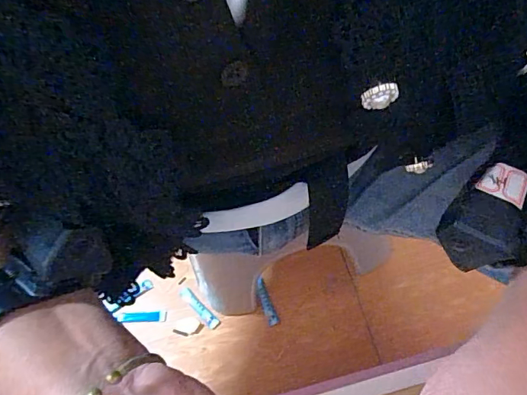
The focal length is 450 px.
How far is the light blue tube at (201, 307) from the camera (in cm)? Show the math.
Opposite edges: (180, 289), (217, 327)
Real span ≈ 8.5 cm
Span in the image = sqrt((217 - 180)^2 + (327 - 289)^2) = 53 px
Depth = focal length * real span / span in the image = 450 * 8.5 / 53 = 72.2 cm
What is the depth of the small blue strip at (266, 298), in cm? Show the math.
Opposite edges: (257, 280), (275, 325)
Real span ≈ 7.6 cm
Span in the image = sqrt((275 - 257)^2 + (325 - 280)^2) = 48 px
Depth = focal length * real span / span in the image = 450 * 7.6 / 48 = 71.2 cm
